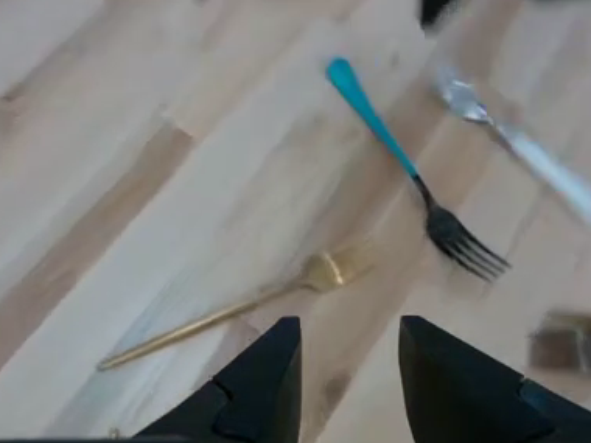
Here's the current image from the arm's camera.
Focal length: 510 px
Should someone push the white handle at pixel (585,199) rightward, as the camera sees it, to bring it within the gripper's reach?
no
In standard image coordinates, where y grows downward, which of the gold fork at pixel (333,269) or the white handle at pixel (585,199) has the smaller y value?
the white handle
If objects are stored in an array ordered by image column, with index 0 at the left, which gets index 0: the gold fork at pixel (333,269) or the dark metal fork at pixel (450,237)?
the gold fork
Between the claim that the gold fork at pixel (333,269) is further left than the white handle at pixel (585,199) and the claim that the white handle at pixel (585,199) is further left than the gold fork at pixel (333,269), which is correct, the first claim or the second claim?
the first claim
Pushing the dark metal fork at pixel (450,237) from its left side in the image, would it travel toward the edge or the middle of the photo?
the edge
